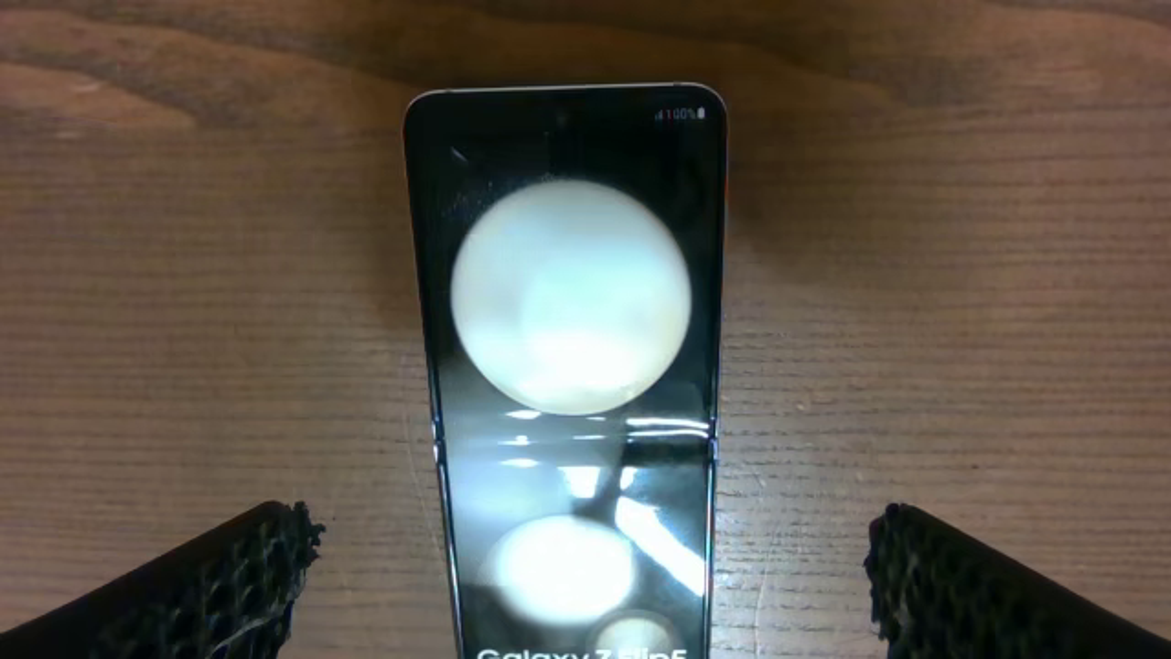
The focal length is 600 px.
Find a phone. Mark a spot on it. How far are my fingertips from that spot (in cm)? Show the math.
Where the fingertips would meet: at (583, 541), depth ≈ 9.5 cm
Phone: at (568, 174), depth ≈ 13.0 cm
Forward = object depth - fingertip depth = 13.0 - 9.5 = 3.5 cm
Right of the fingertips ≈ -0.4 cm
Down from the fingertips ≈ -6.8 cm
Distance = √(forward² + right² + down²) = √(3.5² + (-0.4)² + (-6.8)²) = 7.7 cm
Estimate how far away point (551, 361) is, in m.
0.140
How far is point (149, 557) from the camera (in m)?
0.168
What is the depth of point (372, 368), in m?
0.151
